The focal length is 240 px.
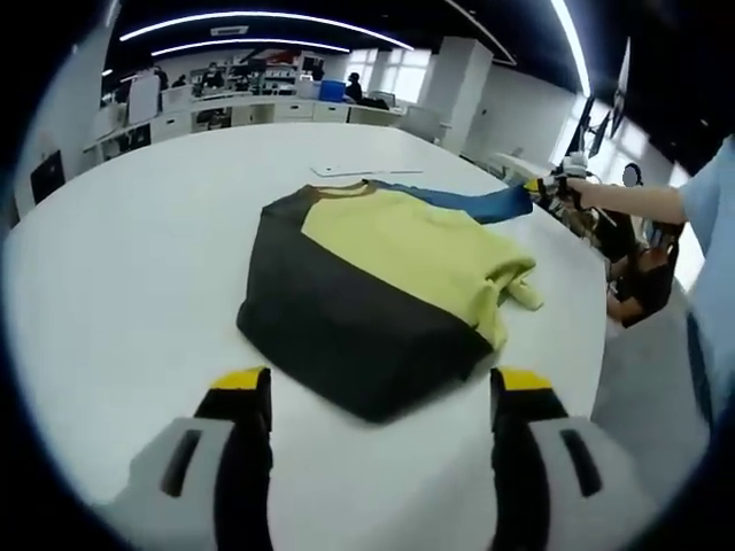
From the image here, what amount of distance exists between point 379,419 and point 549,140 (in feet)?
17.117

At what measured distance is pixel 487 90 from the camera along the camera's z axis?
3.715 metres

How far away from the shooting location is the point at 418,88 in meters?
4.292

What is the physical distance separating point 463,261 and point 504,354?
0.442 feet

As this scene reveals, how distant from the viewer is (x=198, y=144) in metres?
0.507

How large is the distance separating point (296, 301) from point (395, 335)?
0.087m

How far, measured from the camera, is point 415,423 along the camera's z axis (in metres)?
0.153

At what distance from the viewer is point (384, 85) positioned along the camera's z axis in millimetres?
4813

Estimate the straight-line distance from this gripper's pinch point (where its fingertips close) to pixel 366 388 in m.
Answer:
0.047

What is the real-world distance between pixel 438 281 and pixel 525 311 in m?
0.136

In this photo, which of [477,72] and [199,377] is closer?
[199,377]

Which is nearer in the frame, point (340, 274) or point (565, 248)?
point (340, 274)

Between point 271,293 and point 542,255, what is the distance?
1.621 ft

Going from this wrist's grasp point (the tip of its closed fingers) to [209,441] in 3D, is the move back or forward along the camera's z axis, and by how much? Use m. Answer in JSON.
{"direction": "back", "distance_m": 0.077}

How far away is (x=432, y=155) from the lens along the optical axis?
80.6 cm

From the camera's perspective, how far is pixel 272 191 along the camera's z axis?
1.160 ft

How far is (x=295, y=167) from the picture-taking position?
0.447 m

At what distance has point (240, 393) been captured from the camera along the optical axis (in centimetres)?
7.7

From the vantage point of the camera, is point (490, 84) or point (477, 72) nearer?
point (477, 72)

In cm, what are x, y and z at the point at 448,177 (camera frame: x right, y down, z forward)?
(19.9, -26.2, 63.1)

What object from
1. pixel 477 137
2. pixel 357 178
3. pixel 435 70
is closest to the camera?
pixel 357 178

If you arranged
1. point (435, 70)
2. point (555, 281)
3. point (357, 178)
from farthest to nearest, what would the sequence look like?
point (435, 70), point (357, 178), point (555, 281)

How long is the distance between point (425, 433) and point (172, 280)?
0.897 feet

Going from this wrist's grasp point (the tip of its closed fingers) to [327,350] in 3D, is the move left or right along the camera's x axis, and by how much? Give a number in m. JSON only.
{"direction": "left", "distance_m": 0.035}

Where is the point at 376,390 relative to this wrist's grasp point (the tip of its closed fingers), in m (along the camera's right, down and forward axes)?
(0.001, 0.035, 0.031)

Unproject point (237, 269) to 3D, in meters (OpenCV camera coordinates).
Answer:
(-0.145, -0.001, 0.220)

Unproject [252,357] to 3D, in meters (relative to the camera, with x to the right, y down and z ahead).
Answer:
(-0.098, 0.068, 0.160)
